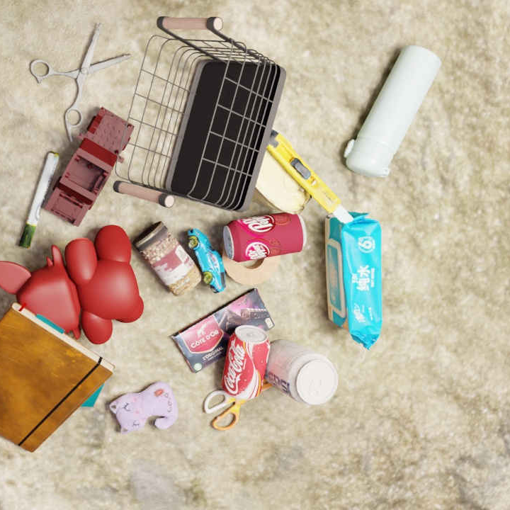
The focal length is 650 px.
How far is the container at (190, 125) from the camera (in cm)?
88.0
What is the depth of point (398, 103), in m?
0.982
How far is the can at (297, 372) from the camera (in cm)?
100.1
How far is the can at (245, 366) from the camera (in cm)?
101.0
